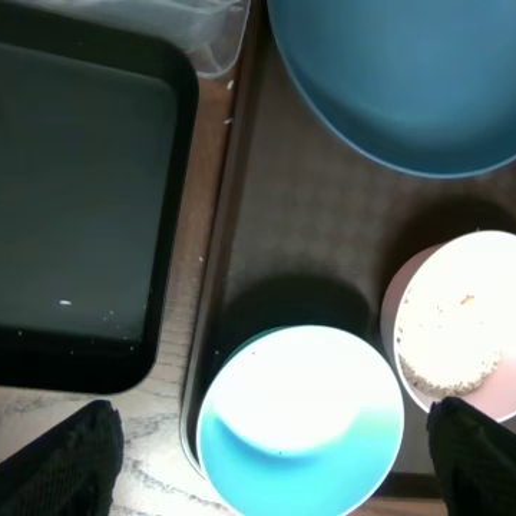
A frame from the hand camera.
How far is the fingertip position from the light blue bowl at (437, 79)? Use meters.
Around 0.282 m.
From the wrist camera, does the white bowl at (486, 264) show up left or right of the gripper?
Right.
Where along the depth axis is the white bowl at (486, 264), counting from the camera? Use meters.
Around 0.304 m.
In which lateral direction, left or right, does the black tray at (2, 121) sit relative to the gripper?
Left.
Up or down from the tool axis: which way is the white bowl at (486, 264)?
Down.
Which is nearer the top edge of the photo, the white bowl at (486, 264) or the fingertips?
The white bowl at (486, 264).
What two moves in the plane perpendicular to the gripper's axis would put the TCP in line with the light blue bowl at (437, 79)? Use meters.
Right: 0.110 m and up: 0.044 m.
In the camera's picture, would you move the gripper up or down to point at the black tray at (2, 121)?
Up.
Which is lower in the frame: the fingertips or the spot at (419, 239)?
The fingertips.
